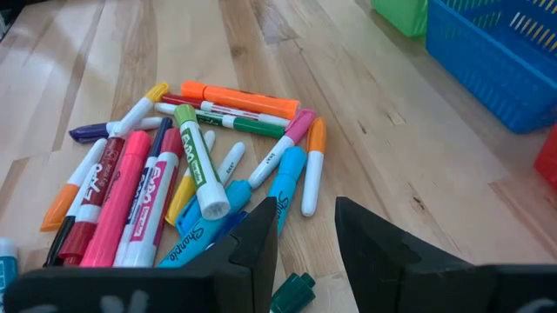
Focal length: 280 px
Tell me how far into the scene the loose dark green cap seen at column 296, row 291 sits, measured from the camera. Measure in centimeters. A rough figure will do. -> roughly 16 centimeters
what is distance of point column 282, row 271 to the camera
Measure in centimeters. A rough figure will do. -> roughly 18 centimeters
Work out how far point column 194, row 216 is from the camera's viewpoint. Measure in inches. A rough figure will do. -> roughly 8 inches
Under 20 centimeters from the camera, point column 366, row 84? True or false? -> false
